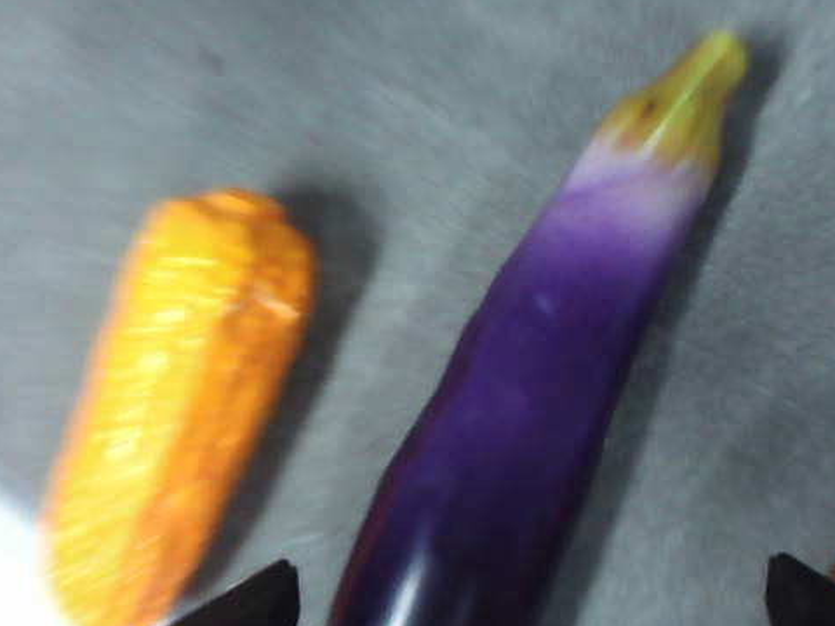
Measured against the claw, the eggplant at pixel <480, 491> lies left.
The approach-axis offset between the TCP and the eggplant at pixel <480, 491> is 49 mm.
